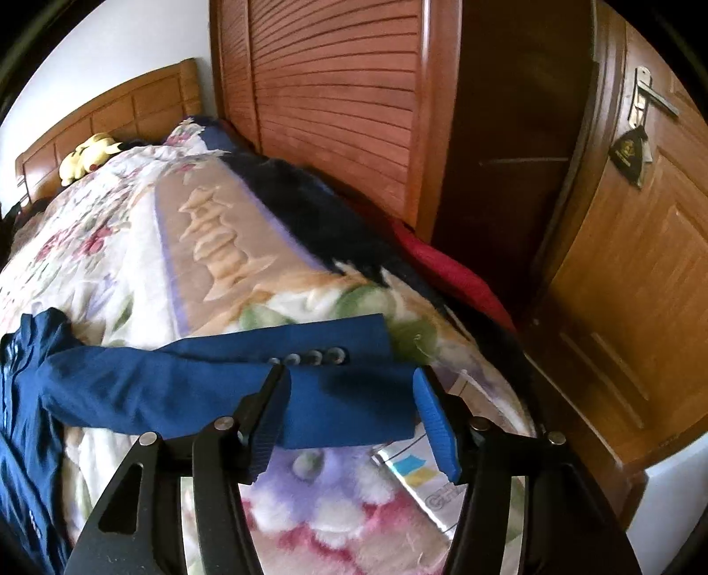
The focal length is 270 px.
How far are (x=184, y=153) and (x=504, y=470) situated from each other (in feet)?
3.562

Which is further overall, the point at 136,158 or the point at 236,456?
the point at 136,158

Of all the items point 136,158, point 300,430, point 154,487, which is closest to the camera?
point 154,487

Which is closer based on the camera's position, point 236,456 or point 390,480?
point 236,456

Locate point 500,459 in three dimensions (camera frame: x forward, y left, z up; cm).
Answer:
(5.5, -3.9, -4.2)

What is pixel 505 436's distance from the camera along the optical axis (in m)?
0.065

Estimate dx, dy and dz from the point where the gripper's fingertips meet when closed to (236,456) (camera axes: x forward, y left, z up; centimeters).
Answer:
(-6.6, 3.3, -0.7)

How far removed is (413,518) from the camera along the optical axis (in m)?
0.089

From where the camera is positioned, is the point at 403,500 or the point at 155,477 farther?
the point at 403,500

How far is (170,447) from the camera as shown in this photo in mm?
61

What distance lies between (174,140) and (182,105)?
40.5 cm

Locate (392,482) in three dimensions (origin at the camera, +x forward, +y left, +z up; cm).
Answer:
(10.2, -1.8, -8.1)

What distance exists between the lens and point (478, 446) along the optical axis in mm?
64

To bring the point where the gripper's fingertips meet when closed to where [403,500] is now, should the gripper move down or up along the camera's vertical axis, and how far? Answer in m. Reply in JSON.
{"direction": "down", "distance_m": 0.051}

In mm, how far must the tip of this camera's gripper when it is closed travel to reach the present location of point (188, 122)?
1461

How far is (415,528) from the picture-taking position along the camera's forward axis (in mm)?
85

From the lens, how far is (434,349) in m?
0.153

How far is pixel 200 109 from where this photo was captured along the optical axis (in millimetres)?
1095

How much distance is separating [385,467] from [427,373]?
0.161ft

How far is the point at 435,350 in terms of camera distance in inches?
6.02

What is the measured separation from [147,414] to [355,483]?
126 millimetres

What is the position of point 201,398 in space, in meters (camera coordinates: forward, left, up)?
(0.130, 0.084, -0.055)

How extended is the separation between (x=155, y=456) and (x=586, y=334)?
0.799 metres

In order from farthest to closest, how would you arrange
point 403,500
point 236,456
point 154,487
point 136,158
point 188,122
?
1. point 188,122
2. point 136,158
3. point 403,500
4. point 236,456
5. point 154,487

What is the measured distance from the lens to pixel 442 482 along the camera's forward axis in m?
0.098

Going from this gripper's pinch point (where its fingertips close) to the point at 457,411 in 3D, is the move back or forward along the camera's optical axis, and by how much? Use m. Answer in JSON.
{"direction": "back", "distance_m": 0.049}

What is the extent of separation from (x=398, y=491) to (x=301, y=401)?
0.205 feet
